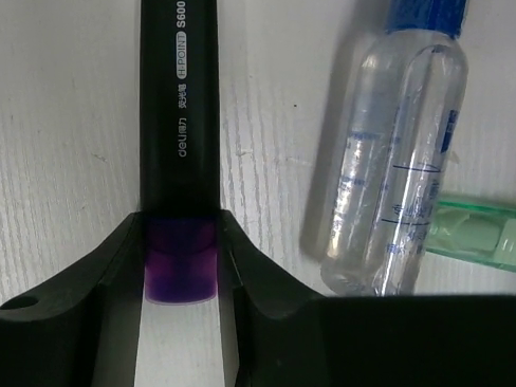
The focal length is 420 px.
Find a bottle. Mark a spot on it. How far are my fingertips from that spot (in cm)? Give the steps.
Where the fingertips would meet: at (182, 221), depth: about 14.9 cm
Bottle: at (409, 89), depth: about 12.9 cm
Ahead = object depth - fingertip depth = 12.9 - 14.9 = -2.0 cm
Right of the fingertips: about 7.1 cm
Down from the fingertips: about -4.3 cm
Total distance = sqrt(ahead^2 + right^2 + down^2) = sqrt((-2.0)^2 + 7.1^2 + (-4.3)^2) = 8.5 cm
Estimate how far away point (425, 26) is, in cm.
12.6
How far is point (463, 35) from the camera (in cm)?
15.3
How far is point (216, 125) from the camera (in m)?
0.140
